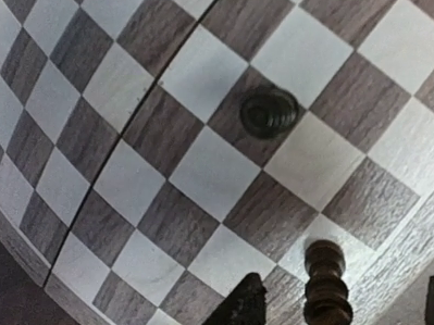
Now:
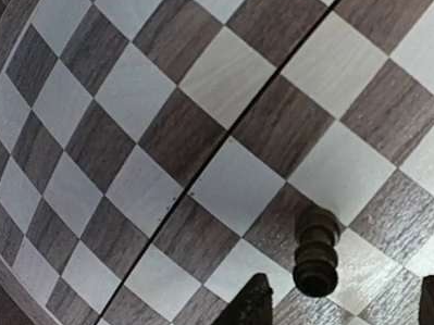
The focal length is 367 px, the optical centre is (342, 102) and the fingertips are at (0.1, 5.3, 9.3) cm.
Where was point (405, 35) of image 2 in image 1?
out of view
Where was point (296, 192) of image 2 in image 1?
[258, 75]
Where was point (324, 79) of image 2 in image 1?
out of view
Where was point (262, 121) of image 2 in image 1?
[229, 9]
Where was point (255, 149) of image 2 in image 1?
[221, 35]
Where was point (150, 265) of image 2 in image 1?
[119, 163]
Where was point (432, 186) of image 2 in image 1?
[390, 69]
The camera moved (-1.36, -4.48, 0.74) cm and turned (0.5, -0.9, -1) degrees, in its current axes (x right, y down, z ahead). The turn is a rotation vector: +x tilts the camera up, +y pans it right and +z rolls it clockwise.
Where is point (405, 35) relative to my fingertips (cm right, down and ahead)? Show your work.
In image 1: out of view, so can't triangulate
Depth ≈ 13.8 cm
Right of the camera = (x - centre x) · depth / focal length = (405 - 342) · 13.8 / 367 = 2.4 cm
Down from the camera = (y - centre y) · depth / focal length = (35 - 102) · 13.8 / 367 = -2.5 cm
From the fingertips = (right, down, depth) - fingertips = (2.4, -2.5, 13.8) - (0.1, 5.3, 9.3) = (2.3, -7.8, 4.5) cm
Between the fingers? no
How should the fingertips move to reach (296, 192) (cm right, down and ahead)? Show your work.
In image 1: (258, 75)
Lens distortion: small
Without the rotation = (258, 75) rotated by (-0.5, 0.9, 1) degrees = (265, 77)
Parallax in y = 77 - 192 = -115 px
Pixels from centre = 77 - 102 = -25 px
Depth = (focal length · move down - pixels from centre · move ahead) / parallax = (367 · (-4.48) - (-25) · 0.74) / (-115) = (-1644.16 - (-18.5)) / (-115) = -1625.66 / (-115) = 14.1 cm
Right of the camera = (x - centre x) · depth / focal length = (296 - 342) · 14.1 / 367 = -1.8 cm
Down from the camera = (y - centre y) · depth / focal length = (192 - 102) · 14.1 / 367 = 3.5 cm
From the fingertips = (right, down, depth) - fingertips = (-1.8, 3.5, 14.1) - (0.1, 5.3, 9.3) = (-1.9, -1.8, 4.8) cm
Between the fingers? no
